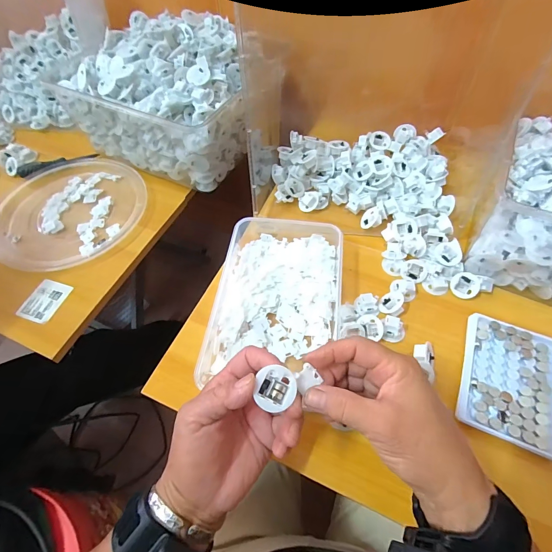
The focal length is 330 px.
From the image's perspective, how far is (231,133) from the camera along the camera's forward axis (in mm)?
502

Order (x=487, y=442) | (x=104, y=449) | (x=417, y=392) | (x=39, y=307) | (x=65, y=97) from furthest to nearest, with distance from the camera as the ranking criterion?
(x=104, y=449) > (x=65, y=97) > (x=39, y=307) > (x=487, y=442) > (x=417, y=392)

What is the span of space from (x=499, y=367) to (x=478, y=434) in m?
0.075

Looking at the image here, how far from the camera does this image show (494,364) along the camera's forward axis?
362 mm

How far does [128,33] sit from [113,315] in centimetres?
67.4

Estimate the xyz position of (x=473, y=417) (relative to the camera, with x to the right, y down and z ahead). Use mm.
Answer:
(199, 142, 333)

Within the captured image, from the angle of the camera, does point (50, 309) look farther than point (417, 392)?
Yes

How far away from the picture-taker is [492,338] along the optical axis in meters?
0.376

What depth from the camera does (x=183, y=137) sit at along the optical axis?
45.6 cm

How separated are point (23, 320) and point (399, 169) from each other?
0.553 m

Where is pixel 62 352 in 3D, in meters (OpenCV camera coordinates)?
(-0.263, 0.094, 0.408)

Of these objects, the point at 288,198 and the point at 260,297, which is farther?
the point at 288,198

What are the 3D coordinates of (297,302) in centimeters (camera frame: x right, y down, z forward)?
(2.7, 3.3, 41.2)

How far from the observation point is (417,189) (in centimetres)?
48.0

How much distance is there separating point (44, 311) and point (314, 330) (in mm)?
351

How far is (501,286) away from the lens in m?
0.429

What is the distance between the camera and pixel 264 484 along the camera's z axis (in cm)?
40.7

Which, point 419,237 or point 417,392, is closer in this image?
point 417,392

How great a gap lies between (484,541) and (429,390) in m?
0.089

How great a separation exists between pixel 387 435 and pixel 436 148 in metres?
0.451

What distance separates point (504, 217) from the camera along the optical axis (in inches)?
15.94

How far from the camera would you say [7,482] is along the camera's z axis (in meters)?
0.439

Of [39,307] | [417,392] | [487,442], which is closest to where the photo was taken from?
[417,392]
